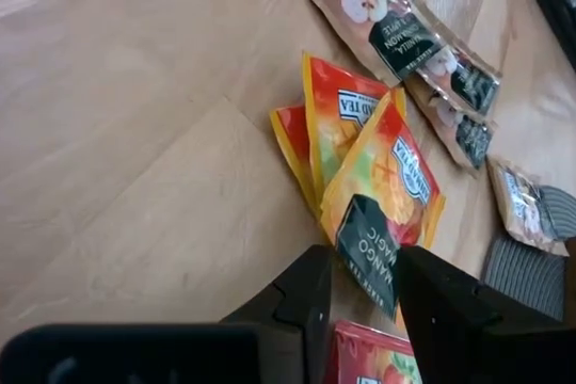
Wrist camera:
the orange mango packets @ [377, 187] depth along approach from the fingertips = 2 cm
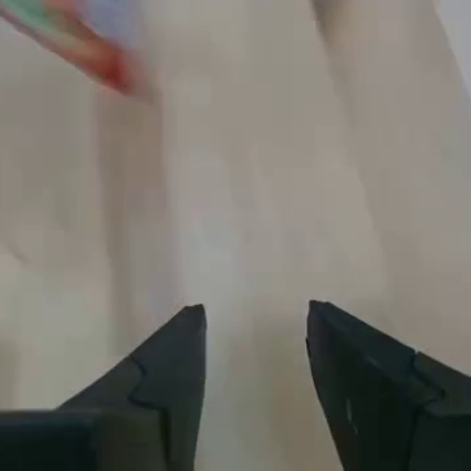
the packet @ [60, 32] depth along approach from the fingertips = 10 cm
